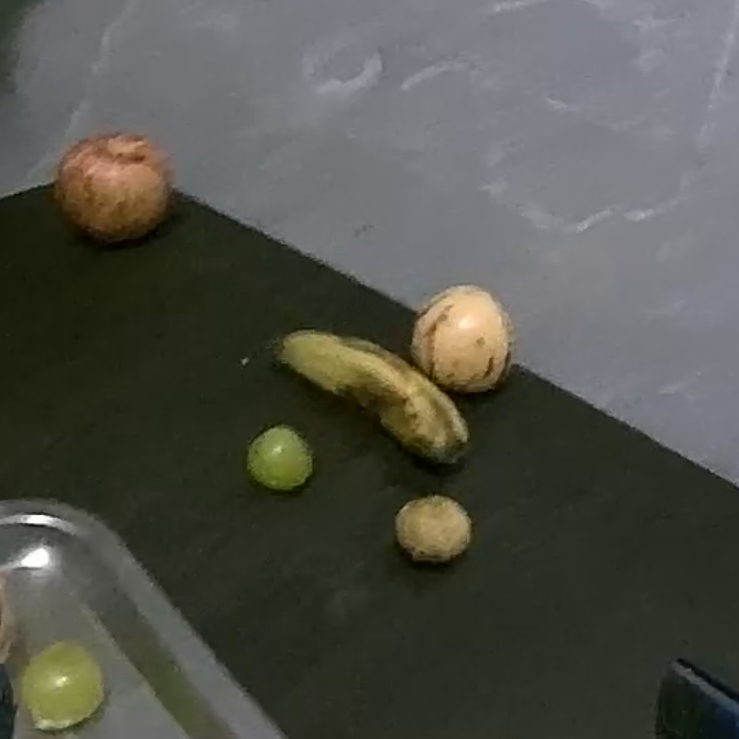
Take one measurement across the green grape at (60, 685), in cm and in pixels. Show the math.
Physical size ≈ 2.6 cm
Edge pixels: (38, 652), (84, 720)
Size in pixels = √((84 − 38)² + (720 − 652)²) = 82 px
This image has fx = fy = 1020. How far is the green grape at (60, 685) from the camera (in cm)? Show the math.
Depth = focal length × physical size / size in pixels = 1020 × 2.6 / 82 = 32.3 cm
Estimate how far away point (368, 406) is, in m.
0.470
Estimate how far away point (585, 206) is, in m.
0.491
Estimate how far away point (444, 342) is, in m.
0.489
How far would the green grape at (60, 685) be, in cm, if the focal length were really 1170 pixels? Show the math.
Depth = focal length × physical size / size in pixels = 1170 × 2.6 / 82 = 37.1 cm
